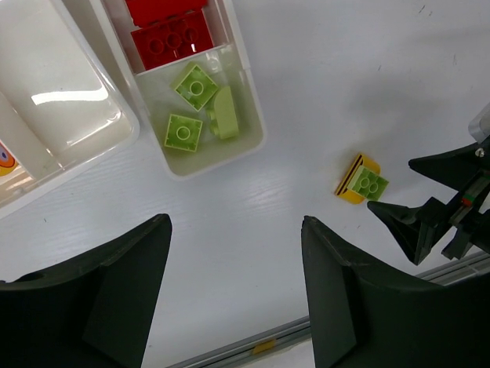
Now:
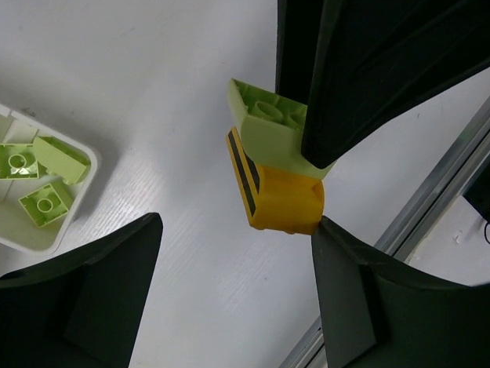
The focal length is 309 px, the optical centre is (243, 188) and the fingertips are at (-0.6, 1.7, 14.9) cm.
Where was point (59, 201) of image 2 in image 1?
[196, 139]
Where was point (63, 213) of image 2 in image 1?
[190, 149]
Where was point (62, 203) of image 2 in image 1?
[196, 142]
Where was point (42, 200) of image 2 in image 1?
[184, 128]
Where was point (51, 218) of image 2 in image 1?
[179, 145]
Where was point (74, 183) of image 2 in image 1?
[220, 138]
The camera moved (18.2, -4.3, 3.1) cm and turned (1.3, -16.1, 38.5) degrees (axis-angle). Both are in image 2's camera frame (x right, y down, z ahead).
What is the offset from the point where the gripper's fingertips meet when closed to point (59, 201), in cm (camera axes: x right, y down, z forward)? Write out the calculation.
Match in image 1: (196, 139)
Lens distortion: small
Without the rotation = (196, 139) rotated by (-1.3, 16.1, -38.5) degrees = (259, 158)
Disparity in x = 259 − 59 = 200 px
Pixels from centre = 259 − 243 = 16 px
Depth = (focal length × move right − pixels from centre × move ahead) / disparity = (309 × 18.2 − 16 × 3.1) / 200 = (5623.8 − 49.6) / 200 = 5574.2 / 200 = 27.9 cm
Right of the camera = (x − centre x) × depth / focal length = (59 − 243) × 27.9 / 309 = -16.6 cm
Down from the camera = (y − centre y) × depth / focal length = (201 − 188) × 27.9 / 309 = 1.2 cm
From the fingertips = (right, down, depth) − fingertips = (-16.6, 1.2, 27.9) − (-0.6, 1.7, 14.9) = (-16.0, -0.5, 13.0) cm
Would closing now pinch that exact spot? no
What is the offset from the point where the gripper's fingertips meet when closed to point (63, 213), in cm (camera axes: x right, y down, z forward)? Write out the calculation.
Match in image 1: (190, 149)
Lens distortion: small
Without the rotation = (190, 149) rotated by (-1.3, 16.1, -38.5) degrees = (261, 169)
Disparity in x = 261 − 63 = 198 px
Pixels from centre = 261 − 243 = 18 px
Depth = (focal length × move right − pixels from centre × move ahead) / disparity = (309 × 18.2 − 18 × 3.1) / 198 = (5623.8 − 55.8) / 198 = 5568 / 198 = 28.1 cm
Right of the camera ≈ -16.5 cm
Down from the camera ≈ 2.4 cm
From the fingertips = (right, down, depth) − fingertips = (-16.5, 2.4, 28.1) − (-0.6, 1.7, 14.9) = (-15.9, 0.7, 13.2) cm
Would closing now pinch that exact spot? no
